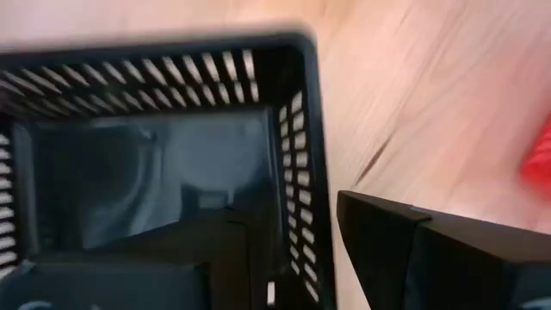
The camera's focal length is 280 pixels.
Pixel x=133, y=150 — depth, in centimeters? -> about 14.5 centimeters
What distance separates pixel x=374, y=178 from pixel x=59, y=143, in centimeters? -> about 16.4 centimeters
How far off is pixel x=374, y=178 from whoever took this picture, in centimeters? -> about 14.2 centimeters
